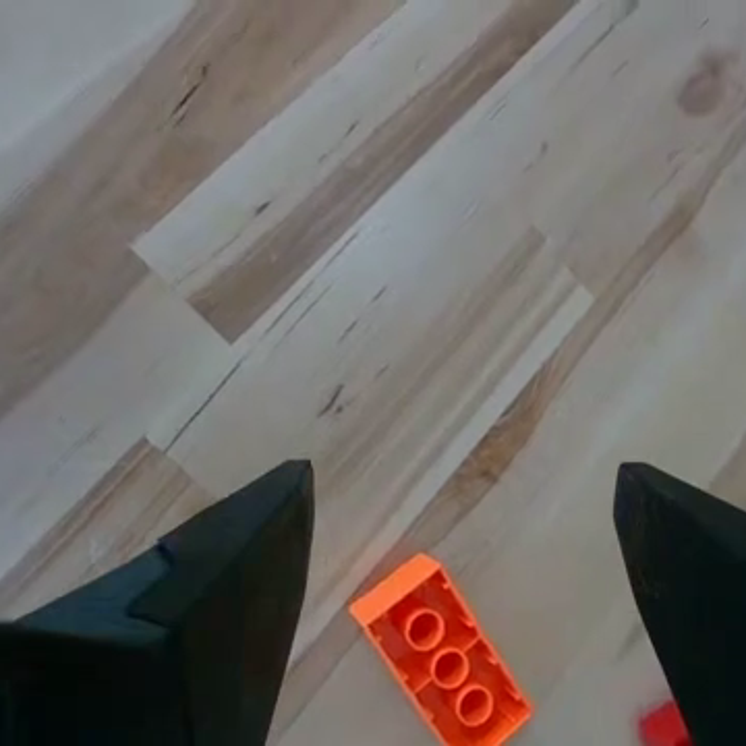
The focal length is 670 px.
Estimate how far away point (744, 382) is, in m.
0.294
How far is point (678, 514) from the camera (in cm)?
8.6
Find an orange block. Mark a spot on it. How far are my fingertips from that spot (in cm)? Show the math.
Where the fingertips would meet: pixel (476, 497), depth ≈ 11.0 cm
Orange block: pixel (413, 614), depth ≈ 21.5 cm
Ahead = object depth - fingertip depth = 21.5 - 11.0 = 10.5 cm
Right of the fingertips ≈ -1.0 cm
Down from the fingertips ≈ 5.6 cm
Straight-line distance = √(ahead² + right² + down²) = √(10.5² + (-1.0)² + 5.6²) = 11.9 cm
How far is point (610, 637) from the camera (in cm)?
26.6
